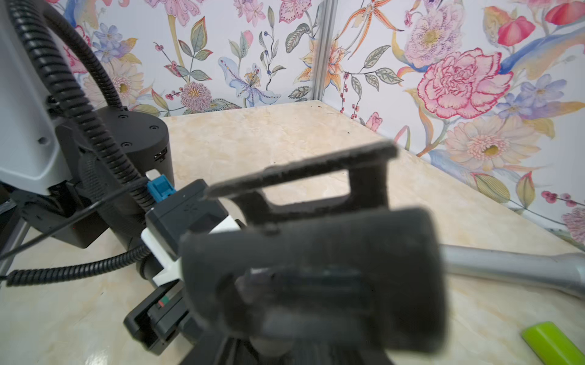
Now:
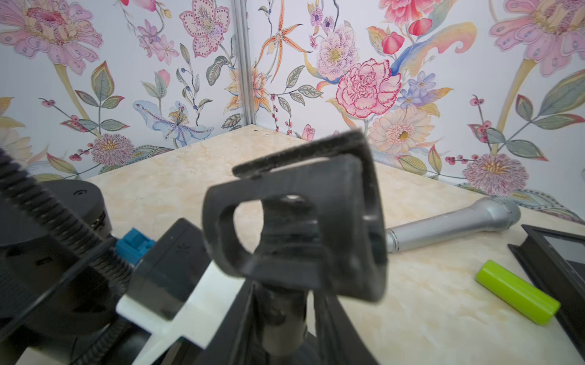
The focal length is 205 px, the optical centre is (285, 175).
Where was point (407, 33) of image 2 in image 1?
[542, 21]
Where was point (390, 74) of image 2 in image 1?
[498, 71]
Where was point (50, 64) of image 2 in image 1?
[165, 14]
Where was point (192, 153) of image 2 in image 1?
[256, 115]
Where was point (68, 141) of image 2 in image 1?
[166, 82]
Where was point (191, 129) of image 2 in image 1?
[260, 92]
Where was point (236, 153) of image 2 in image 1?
[295, 124]
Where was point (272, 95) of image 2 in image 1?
[346, 73]
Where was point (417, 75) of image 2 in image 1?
[537, 79]
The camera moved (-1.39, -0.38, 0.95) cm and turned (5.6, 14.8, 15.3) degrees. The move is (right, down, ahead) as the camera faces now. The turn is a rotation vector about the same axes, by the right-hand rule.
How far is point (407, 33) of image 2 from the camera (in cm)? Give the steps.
In image 1: (542, 21)
Lens distortion: small, but non-square pixels can throw off triangulation
Depth ≈ 42.7 cm
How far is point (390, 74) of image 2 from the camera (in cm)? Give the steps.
In image 1: (498, 71)
Lens distortion: small, but non-square pixels can throw off triangulation
Depth ≈ 47.1 cm
